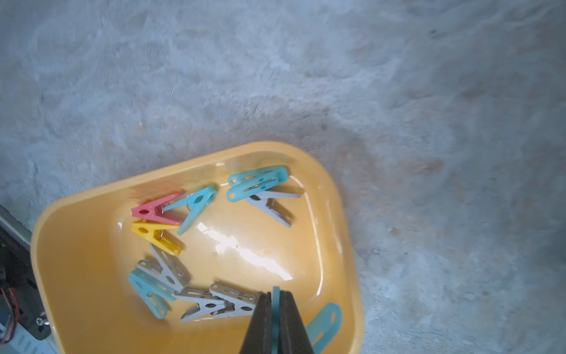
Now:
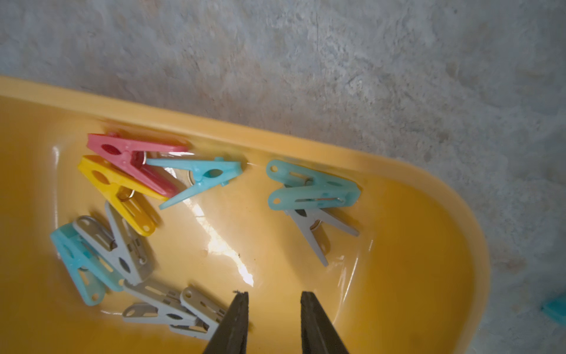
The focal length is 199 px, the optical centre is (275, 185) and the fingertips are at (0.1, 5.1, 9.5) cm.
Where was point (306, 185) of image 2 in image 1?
[251, 179]
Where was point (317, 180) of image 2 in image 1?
[257, 175]
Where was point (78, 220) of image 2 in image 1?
[139, 263]
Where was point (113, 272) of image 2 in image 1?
[166, 290]
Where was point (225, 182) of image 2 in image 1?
[207, 201]
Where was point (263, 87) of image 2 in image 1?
[210, 139]
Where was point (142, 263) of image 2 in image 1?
[180, 275]
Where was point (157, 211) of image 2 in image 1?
[179, 238]
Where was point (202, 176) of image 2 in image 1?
[193, 203]
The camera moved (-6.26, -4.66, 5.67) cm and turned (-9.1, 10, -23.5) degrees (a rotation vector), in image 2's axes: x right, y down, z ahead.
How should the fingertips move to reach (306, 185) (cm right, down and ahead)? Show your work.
Same point in image 1: (251, 179)
Lens distortion: small
Without the rotation = (251, 179) rotated by (9.1, -10, 23.5) degrees = (226, 130)
Disparity in x = 226 - 306 = -80 px
Pixels from centre = 226 - 275 = -49 px
Depth = (focal length * move right - pixels from centre * move ahead) / disparity = (199 * (-6.26) - (-49) * 5.67) / (-80) = (-1245.74 - (-277.83)) / (-80) = -967.91 / (-80) = 12.1 cm
Right of the camera = (x - centre x) * depth / focal length = (306 - 275) * 12.1 / 199 = 1.9 cm
Down from the camera = (y - centre y) * depth / focal length = (185 - 185) * 12.1 / 199 = 0.0 cm
Offset = (right, down, depth) - fingertips = (1.9, 0.0, 12.1) - (0.1, 5.1, 9.5) = (1.8, -5.1, 2.6) cm
Is that point where the fingertips would close? no
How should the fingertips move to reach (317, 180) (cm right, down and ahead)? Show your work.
Same point in image 1: (257, 175)
Lens distortion: small
Without the rotation = (257, 175) rotated by (9.1, -10, 23.5) degrees = (234, 129)
Disparity in x = 234 - 317 = -83 px
Pixels from centre = 234 - 275 = -41 px
Depth = (focal length * move right - pixels from centre * move ahead) / disparity = (199 * (-6.26) - (-41) * 5.67) / (-83) = (-1245.74 - (-232.47)) / (-83) = -1013.27 / (-83) = 12.2 cm
Right of the camera = (x - centre x) * depth / focal length = (317 - 275) * 12.2 / 199 = 2.6 cm
Down from the camera = (y - centre y) * depth / focal length = (180 - 185) * 12.2 / 199 = -0.3 cm
Offset = (right, down, depth) - fingertips = (2.6, -0.3, 12.2) - (0.1, 5.1, 9.5) = (2.5, -5.4, 2.7) cm
Is that point where the fingertips would close? no
